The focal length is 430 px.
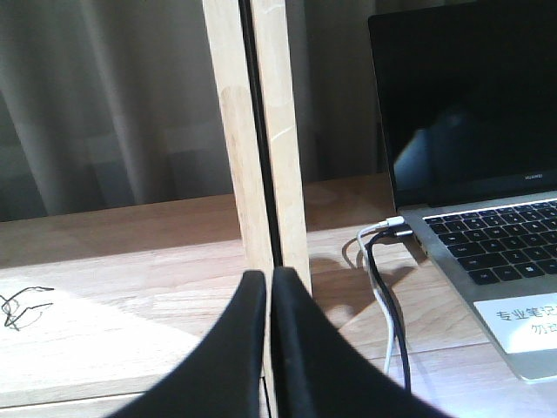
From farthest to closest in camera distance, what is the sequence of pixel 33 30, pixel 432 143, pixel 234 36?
pixel 33 30, pixel 432 143, pixel 234 36

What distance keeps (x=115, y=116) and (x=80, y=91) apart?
56 millimetres

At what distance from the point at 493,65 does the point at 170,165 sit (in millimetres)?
447

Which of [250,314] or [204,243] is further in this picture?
[204,243]

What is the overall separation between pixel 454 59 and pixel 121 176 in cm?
48.3

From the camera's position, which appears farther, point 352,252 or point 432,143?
point 432,143

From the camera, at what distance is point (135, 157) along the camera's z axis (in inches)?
25.48

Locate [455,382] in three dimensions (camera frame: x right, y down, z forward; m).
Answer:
(0.127, 0.130, 0.296)

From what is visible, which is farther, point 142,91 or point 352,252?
point 142,91

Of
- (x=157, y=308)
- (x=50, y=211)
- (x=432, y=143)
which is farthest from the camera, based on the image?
(x=50, y=211)

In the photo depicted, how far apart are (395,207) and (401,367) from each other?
0.655 ft

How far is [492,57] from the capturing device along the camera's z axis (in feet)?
1.534

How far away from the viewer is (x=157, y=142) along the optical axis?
25.31 inches

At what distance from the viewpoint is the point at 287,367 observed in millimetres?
76

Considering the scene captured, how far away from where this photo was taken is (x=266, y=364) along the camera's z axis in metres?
0.101

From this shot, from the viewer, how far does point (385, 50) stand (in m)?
0.470

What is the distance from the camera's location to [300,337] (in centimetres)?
8.2

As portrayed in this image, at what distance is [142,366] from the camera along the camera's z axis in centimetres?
32.7

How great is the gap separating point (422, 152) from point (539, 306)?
199 mm

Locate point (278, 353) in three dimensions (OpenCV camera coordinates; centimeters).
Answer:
(0.2, 3.5, 9.3)

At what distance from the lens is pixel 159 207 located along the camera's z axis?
579 mm

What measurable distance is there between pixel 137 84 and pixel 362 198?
1.140 feet

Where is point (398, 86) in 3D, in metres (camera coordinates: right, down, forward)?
(0.141, -0.115, 0.470)
